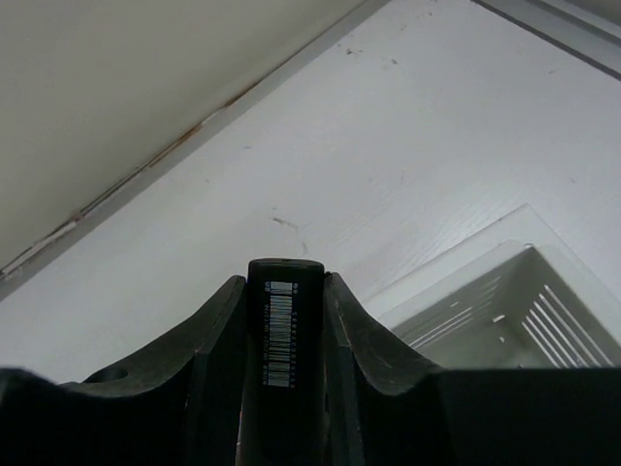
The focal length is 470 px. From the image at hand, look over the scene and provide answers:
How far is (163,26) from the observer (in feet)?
1.226

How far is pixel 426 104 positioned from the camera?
38.3 centimetres

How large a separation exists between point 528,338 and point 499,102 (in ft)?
0.655

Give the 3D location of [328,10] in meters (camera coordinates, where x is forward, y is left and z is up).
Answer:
(0.460, -0.018, 0.221)

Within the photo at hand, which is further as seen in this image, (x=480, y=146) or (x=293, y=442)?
(x=480, y=146)

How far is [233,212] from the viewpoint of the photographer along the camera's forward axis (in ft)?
1.266

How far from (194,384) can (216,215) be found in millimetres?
324

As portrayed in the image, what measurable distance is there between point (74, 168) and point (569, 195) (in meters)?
0.398

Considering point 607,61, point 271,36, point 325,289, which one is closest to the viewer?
point 325,289

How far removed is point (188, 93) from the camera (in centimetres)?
42.9

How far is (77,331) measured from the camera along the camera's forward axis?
375mm

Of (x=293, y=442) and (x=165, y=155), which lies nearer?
(x=293, y=442)

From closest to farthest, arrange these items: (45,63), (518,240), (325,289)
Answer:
(325,289) → (518,240) → (45,63)

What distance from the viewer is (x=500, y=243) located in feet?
0.595

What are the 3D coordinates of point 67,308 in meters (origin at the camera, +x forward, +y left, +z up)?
(0.387, 0.203, -0.063)

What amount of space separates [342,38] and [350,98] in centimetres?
7.5

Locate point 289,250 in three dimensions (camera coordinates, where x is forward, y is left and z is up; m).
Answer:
(0.356, 0.016, -0.013)

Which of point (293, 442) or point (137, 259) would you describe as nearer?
point (293, 442)

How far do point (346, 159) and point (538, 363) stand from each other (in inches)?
7.99

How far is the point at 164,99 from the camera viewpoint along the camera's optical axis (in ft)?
1.375

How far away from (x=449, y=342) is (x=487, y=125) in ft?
0.588

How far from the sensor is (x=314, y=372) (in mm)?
142

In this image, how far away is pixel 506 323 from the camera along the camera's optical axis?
26.6 centimetres
